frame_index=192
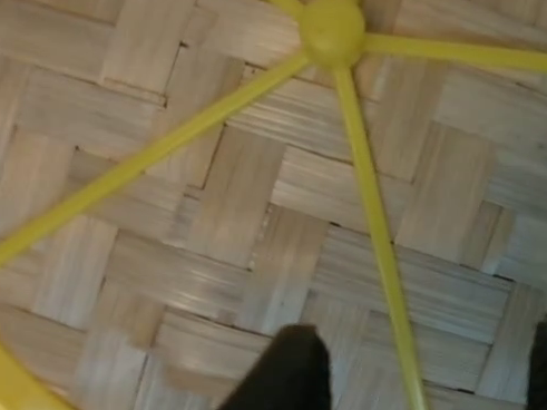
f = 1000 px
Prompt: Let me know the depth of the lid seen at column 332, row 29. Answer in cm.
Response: about 20.1 cm

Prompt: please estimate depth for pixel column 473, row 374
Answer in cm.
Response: about 21.6 cm

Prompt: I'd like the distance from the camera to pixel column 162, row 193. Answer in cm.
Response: about 21.7 cm

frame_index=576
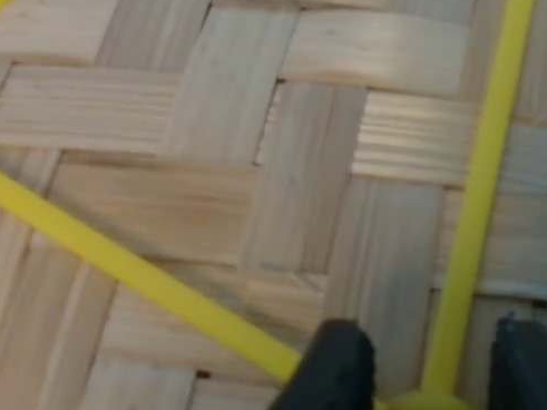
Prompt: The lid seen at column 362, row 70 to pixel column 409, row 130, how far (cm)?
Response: about 1.2 cm

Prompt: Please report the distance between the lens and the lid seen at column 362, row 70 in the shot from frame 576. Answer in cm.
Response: about 13.9 cm

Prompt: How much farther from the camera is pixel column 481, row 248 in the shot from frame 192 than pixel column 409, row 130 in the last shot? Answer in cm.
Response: 8.0 cm

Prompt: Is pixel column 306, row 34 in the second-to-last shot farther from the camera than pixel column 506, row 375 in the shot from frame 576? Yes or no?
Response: yes

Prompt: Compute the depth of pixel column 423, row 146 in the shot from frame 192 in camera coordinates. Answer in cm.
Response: about 21.2 cm

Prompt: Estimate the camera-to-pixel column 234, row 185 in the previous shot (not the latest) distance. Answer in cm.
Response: about 21.5 cm

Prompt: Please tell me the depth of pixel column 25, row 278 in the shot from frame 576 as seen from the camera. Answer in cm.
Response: about 14.3 cm

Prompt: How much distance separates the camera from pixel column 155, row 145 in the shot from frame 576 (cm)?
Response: about 14.3 cm

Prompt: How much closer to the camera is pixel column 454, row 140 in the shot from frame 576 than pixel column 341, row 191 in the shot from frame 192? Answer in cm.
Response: 7.9 cm

